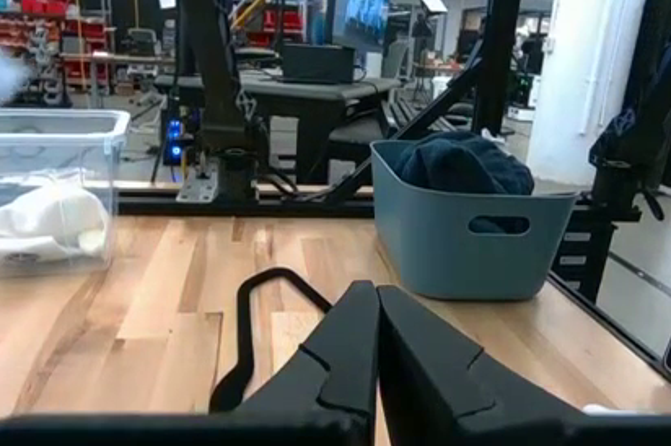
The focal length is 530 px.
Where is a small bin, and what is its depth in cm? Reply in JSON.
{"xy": [46, 189], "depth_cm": 57.0}
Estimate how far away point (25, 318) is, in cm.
50.5
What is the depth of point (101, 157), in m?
0.579
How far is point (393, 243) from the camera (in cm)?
64.6
